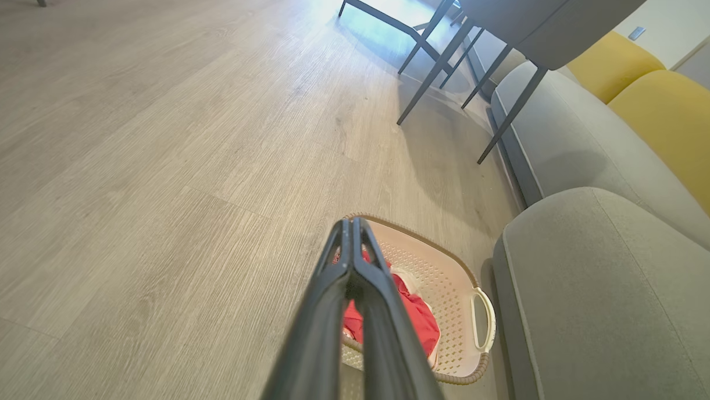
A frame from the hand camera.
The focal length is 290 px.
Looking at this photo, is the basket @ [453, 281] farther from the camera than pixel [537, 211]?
no
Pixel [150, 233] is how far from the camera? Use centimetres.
approx. 49.6 centimetres
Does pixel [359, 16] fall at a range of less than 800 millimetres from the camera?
no
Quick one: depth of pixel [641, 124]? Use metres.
approx. 1.435 metres
